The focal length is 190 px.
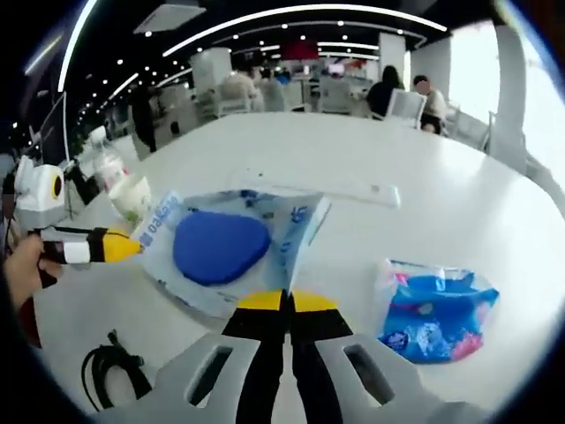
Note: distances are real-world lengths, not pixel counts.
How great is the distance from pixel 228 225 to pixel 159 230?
92mm

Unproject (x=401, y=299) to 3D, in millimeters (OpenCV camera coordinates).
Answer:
(82, 65, 104)

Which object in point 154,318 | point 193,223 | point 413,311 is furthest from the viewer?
point 193,223

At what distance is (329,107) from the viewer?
7.820ft

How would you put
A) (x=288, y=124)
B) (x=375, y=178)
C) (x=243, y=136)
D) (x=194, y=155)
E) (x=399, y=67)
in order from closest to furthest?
(x=375, y=178)
(x=194, y=155)
(x=243, y=136)
(x=288, y=124)
(x=399, y=67)

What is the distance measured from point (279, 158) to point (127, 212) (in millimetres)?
299

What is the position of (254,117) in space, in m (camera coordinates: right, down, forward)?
(-0.143, -0.416, 0.772)

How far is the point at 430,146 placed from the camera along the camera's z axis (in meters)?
0.45

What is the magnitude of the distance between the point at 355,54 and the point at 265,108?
146.34 inches

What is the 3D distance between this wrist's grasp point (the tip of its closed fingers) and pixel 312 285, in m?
0.04

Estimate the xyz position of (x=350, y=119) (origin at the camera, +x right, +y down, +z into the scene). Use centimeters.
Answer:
(25.8, -35.5, 65.6)

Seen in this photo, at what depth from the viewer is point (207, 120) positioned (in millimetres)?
3235

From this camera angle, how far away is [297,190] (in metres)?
0.28

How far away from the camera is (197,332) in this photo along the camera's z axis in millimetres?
125

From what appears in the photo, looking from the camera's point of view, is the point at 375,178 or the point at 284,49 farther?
the point at 284,49

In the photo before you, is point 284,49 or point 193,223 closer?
point 193,223

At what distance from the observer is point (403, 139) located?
48.5 cm

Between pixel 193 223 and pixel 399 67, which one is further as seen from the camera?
pixel 399 67

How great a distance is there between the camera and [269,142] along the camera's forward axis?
0.46 m

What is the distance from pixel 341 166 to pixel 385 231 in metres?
0.17

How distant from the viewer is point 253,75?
8.263ft

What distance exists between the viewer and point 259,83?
2436mm

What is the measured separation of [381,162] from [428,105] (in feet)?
7.14

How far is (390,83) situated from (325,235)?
6.836ft

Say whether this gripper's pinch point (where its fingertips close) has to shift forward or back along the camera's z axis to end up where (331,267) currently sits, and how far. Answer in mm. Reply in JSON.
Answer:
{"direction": "forward", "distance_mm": 49}

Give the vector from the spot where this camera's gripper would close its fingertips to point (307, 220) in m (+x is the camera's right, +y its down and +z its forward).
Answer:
(0.007, -0.046, 0.029)

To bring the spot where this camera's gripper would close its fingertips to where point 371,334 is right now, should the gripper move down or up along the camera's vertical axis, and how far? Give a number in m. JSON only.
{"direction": "down", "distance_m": 0.049}
